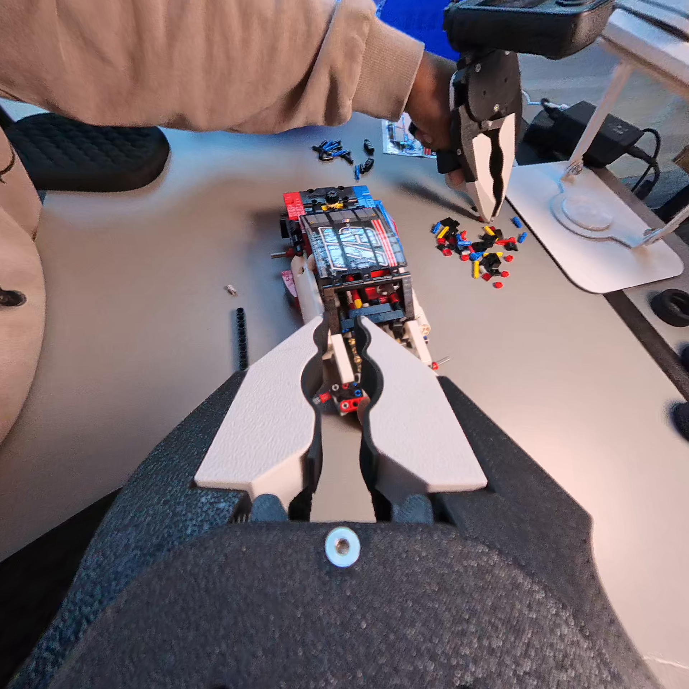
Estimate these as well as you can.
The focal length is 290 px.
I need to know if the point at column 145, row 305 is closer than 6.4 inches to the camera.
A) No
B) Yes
A
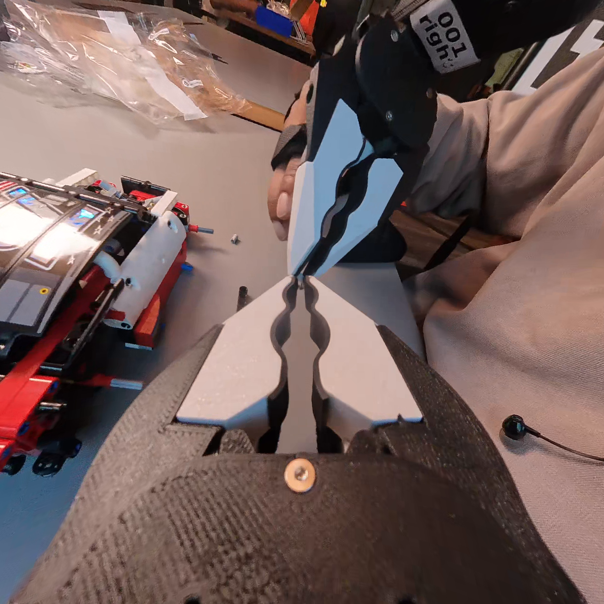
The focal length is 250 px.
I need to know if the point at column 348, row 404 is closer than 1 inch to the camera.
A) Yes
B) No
B
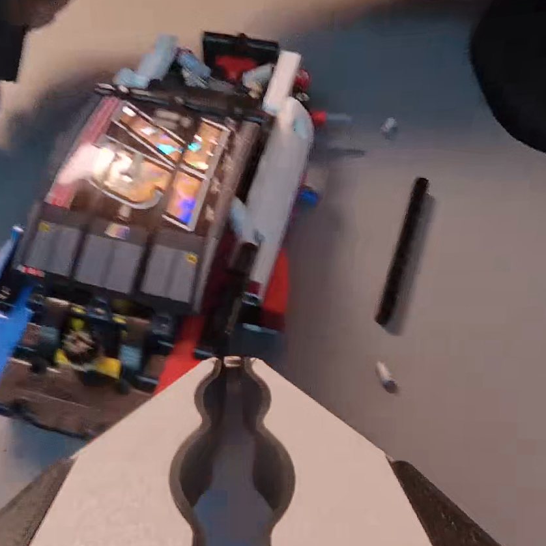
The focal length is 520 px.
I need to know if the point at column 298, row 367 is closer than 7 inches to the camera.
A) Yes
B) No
B
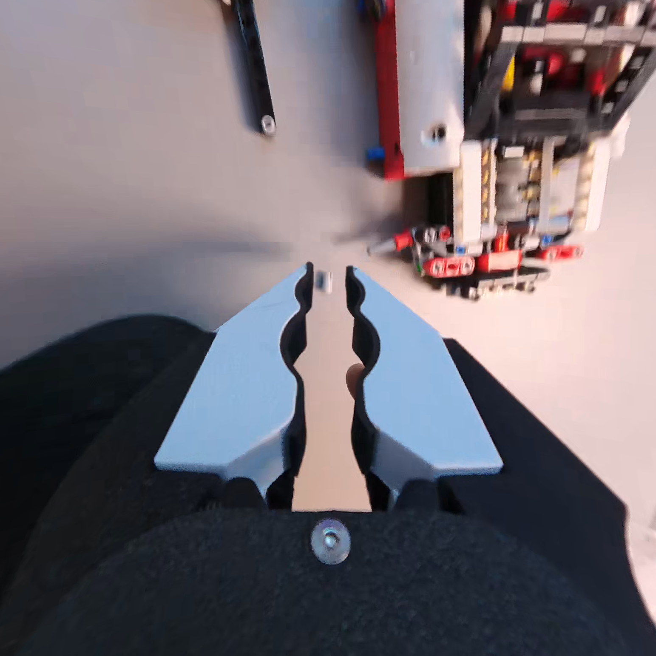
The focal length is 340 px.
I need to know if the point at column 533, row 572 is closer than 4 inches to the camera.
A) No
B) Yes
B
